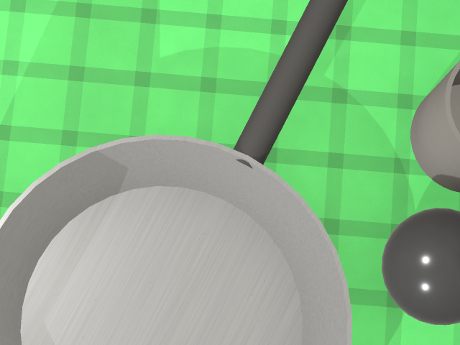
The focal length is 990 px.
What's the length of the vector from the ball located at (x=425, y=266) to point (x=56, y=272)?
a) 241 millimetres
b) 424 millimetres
a)
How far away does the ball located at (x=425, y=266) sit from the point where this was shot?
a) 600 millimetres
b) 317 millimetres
a)
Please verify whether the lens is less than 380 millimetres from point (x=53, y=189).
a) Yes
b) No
b)
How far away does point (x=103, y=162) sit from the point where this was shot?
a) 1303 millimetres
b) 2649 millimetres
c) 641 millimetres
c)
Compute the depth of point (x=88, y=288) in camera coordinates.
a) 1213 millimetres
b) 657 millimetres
b)
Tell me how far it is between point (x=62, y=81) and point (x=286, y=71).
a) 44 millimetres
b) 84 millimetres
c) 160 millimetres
c)
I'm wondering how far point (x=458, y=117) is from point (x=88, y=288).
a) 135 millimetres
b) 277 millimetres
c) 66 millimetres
b)
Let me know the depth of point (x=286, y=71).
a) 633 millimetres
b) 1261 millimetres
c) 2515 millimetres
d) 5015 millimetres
a)
